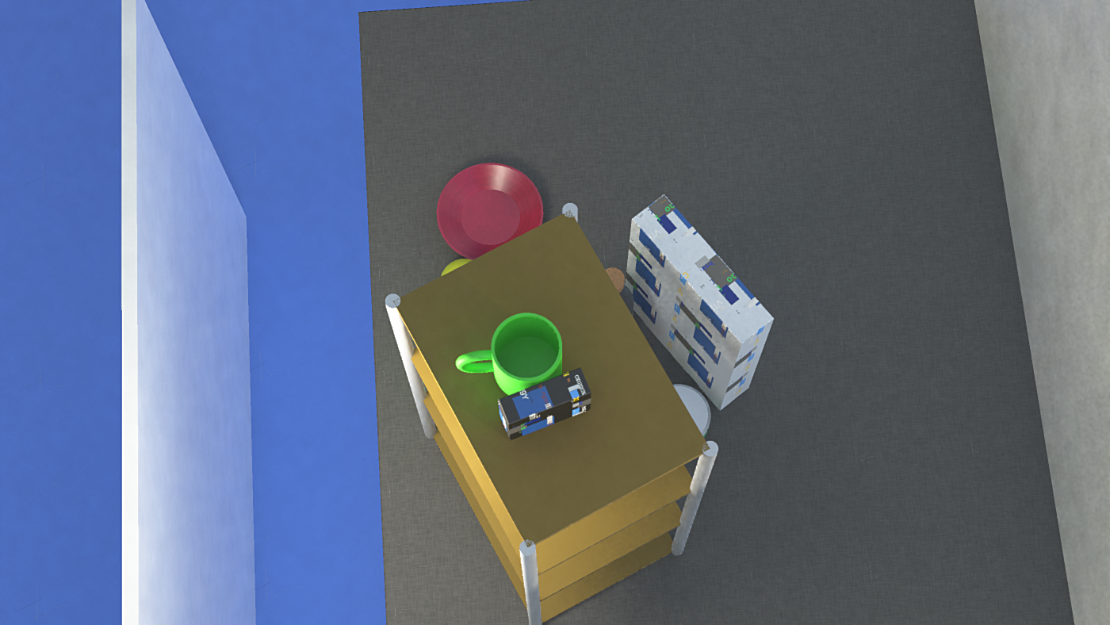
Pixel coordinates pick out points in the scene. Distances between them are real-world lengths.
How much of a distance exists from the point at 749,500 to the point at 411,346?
0.595 meters

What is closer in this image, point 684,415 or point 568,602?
point 684,415

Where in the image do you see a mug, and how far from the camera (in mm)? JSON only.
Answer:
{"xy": [519, 353], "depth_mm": 1858}

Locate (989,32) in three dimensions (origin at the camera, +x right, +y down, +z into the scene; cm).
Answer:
(61.0, -39.2, 254.4)

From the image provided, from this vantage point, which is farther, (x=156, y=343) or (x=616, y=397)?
(x=156, y=343)

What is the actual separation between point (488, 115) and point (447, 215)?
0.545 feet

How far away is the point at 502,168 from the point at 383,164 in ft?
0.555

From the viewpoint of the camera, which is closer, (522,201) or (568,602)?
(568,602)

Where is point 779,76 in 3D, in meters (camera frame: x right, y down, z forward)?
(0.320, -0.335, 2.576)

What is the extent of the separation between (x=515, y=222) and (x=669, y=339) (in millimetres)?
280

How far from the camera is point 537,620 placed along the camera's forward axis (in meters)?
2.235

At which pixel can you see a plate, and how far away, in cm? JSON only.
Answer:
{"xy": [487, 208], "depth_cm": 251.2}

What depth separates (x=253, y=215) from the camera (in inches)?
132.74

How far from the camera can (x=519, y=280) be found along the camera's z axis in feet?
6.188

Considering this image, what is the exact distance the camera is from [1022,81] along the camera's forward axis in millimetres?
2397

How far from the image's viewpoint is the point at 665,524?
2.183 metres

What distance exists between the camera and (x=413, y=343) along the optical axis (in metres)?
2.458

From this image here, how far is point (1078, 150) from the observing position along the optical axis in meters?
2.181

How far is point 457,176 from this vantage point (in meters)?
2.508
